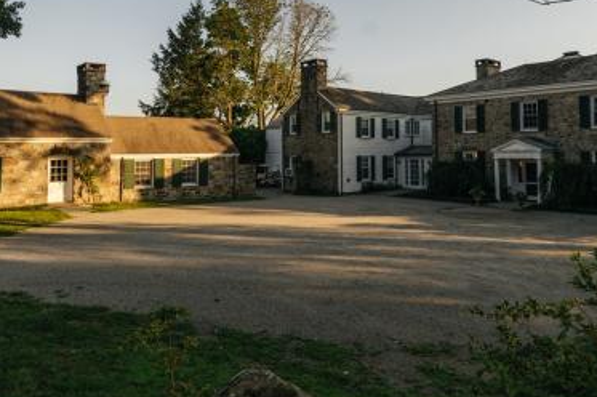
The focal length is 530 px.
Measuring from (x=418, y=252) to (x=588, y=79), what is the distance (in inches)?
641

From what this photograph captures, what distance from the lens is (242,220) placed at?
2172 cm

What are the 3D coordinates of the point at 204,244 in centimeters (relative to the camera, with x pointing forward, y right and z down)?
(1578, -263, 114)

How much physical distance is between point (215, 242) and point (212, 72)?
29974mm

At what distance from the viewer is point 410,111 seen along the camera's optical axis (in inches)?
1488

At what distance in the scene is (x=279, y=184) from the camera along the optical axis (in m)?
39.1

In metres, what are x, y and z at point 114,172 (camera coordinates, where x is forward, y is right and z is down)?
(29.43, -9.77, -1.71)

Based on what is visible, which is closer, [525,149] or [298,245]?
[298,245]

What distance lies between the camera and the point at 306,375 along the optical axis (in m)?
6.46

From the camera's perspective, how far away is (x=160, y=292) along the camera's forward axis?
33.9ft

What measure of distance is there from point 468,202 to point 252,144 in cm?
1734

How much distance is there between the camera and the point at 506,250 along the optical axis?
14040mm

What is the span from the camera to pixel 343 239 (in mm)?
16335

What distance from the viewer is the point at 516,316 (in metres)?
3.47

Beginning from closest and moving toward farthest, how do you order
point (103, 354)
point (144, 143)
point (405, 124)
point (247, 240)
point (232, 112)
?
point (103, 354)
point (247, 240)
point (144, 143)
point (405, 124)
point (232, 112)

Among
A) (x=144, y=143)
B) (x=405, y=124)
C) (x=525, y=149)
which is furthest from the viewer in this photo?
(x=405, y=124)

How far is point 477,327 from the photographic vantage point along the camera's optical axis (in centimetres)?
813

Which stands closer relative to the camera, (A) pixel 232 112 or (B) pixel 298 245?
(B) pixel 298 245

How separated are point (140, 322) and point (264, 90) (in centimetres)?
3678

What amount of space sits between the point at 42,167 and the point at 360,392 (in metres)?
25.3

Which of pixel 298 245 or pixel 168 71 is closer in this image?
pixel 298 245

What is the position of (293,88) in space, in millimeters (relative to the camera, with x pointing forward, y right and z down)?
(43586, -290, -9430)

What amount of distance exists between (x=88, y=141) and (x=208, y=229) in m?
12.9
